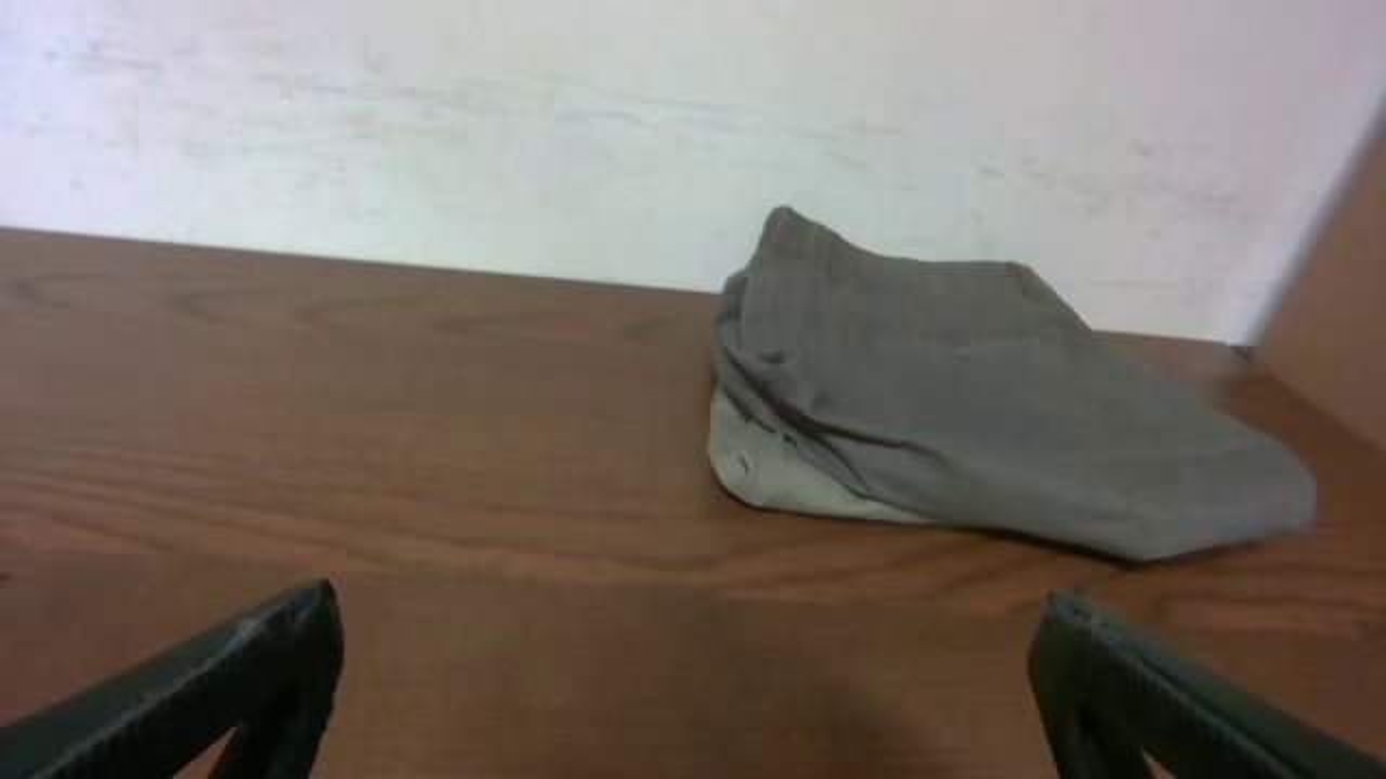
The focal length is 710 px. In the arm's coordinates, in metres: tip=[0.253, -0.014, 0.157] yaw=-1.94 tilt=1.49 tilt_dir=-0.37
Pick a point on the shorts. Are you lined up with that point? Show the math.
Shorts: pixel (977, 412)
Going straight down, the gripper lands: below the picture
Error right in the picture ≈ 0.181 m
Error up in the picture ≈ 0.298 m
Picture right, in the arm's axes = (cos(yaw), sin(yaw)) = (cos(-1.94), sin(-1.94)) = (-0.361, -0.933)
Picture up, in the arm's axes = (-sin(yaw), cos(yaw)) = (0.933, -0.361)
Move = error right * picture right + error up * picture up = 0.181 * (-0.361, -0.933) + 0.298 * (0.933, -0.361) = (0.213, -0.276) m
Target = tip + move = (0.253, -0.014) + (0.213, -0.276) = (0.466, -0.290) m
Distance to move = sqrt(0.213^2 + (-0.276)^2) = 0.349 m
Lined up (within 0.02 m)? 0.349 >= 0.02, so no
